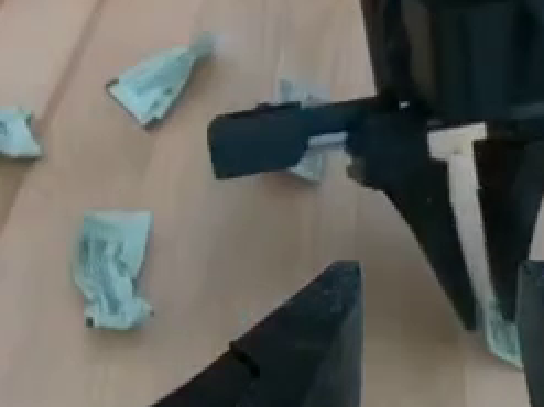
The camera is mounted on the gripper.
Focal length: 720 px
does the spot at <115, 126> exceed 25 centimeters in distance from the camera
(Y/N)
Y

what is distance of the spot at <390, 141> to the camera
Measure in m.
0.241 meters

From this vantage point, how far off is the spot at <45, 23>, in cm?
36.9 centimeters

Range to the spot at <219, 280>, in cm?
29.0 centimeters

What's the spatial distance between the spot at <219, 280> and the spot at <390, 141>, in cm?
9.4 centimeters

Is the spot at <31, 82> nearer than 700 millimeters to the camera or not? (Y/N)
Y

